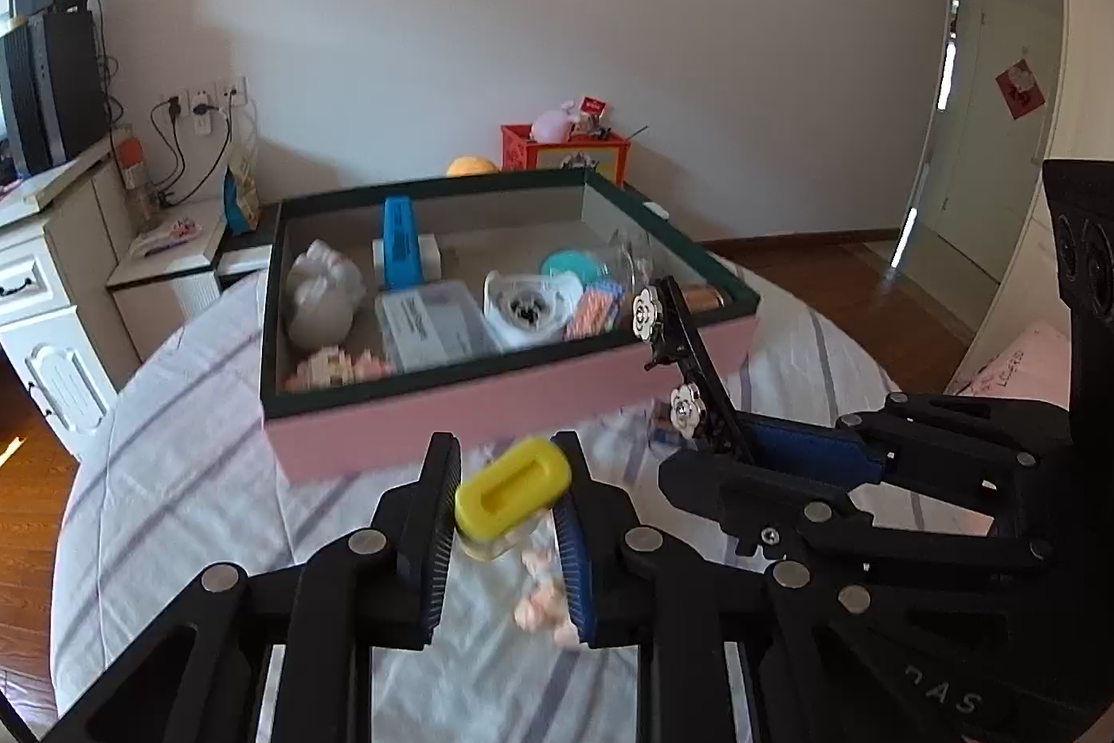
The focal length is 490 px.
Tell me the move, in the camera's own directions (left/right, up/down, forward/back), that brings the pink box at pixel (511, 411) to where the blue bar at pixel (400, 240) is. Measure in cm. Use signs: + is right and down and forward.

(-7.7, -10.2, 10.1)

Quick one: is the blue bar farther from the lens than the yellow plastic case at pixel (513, 488), or closer?

farther

When the blue bar is moved to the yellow plastic case at pixel (513, 488), is the motion up or down in the image?

down

